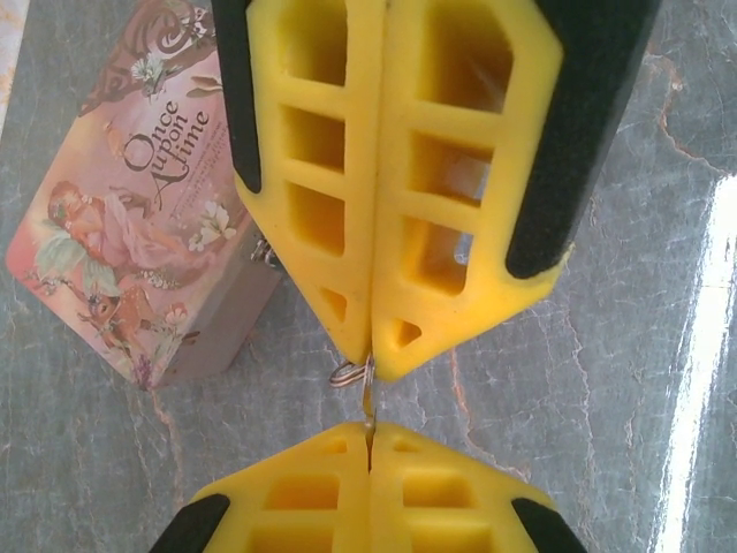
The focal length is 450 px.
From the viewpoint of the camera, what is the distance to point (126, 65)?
0.330m

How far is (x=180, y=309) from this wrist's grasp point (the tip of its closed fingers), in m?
0.239

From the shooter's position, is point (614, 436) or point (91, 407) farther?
point (91, 407)

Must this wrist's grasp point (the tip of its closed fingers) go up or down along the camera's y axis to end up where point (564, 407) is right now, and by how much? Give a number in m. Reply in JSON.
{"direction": "down", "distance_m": 0.053}

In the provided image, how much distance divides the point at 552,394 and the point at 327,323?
0.272 meters

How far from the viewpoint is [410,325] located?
75 mm

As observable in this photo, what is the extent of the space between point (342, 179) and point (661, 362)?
0.305 metres

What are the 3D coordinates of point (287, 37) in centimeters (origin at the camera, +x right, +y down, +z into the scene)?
(-1.0, -3.2, 6.1)

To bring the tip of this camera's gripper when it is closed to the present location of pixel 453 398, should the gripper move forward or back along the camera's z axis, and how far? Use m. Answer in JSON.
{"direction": "forward", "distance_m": 0.232}

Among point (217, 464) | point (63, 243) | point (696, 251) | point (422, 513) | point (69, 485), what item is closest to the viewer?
point (422, 513)

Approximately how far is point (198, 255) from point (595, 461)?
0.295 metres

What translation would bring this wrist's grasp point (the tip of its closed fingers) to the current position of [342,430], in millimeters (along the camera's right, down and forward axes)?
(-5, -6, -8)

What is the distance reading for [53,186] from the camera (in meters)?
0.342

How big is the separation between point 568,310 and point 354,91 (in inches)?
11.48

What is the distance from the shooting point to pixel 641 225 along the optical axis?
0.298 metres

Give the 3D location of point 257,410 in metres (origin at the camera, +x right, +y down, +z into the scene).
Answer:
(-0.086, 0.109, 0.370)

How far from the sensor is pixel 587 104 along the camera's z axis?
0.044 m

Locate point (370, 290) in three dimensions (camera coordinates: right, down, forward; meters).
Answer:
(0.001, 0.002, 0.071)

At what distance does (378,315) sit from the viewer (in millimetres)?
73

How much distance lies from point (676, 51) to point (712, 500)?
28.9cm

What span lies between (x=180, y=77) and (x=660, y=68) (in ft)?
1.077

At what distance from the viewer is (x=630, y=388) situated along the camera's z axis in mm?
292

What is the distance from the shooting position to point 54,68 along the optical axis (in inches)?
18.53

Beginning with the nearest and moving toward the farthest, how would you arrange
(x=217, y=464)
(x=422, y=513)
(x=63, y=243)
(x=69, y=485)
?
(x=422, y=513), (x=63, y=243), (x=217, y=464), (x=69, y=485)

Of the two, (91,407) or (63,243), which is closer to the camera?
(63,243)

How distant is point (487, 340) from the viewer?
1.054 ft

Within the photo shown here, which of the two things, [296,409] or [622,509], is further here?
[296,409]
